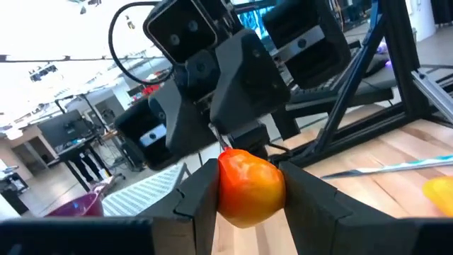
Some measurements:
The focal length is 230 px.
1. From this vantage point, how far off is the small orange-red pear-shaped toy fruit seen at column 252, row 192? No need to be exact.
Around 3 inches.
2. What does the small orange-red pear-shaped toy fruit seen at column 252, row 192 measure across? No need to be exact.
1 inch or so.
